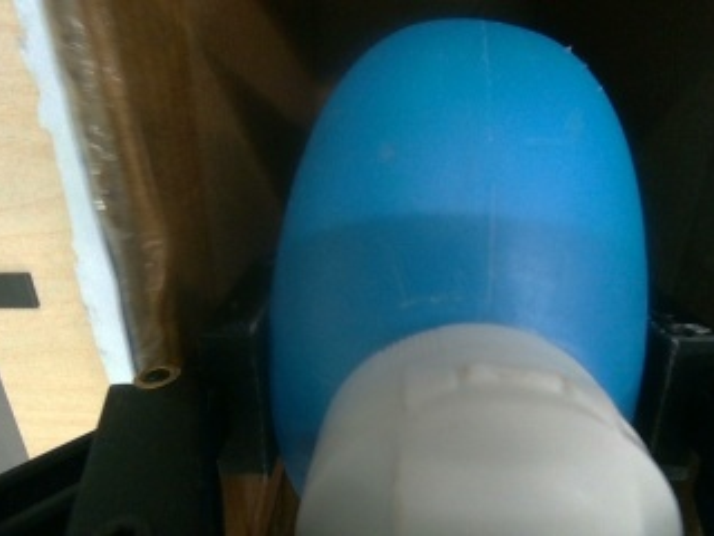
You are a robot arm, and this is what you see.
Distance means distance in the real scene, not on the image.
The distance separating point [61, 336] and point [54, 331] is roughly 0.4 cm.
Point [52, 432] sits 32.7 cm from the camera.
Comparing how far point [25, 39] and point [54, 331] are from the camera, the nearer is point [25, 39].
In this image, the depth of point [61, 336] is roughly 29.8 cm.
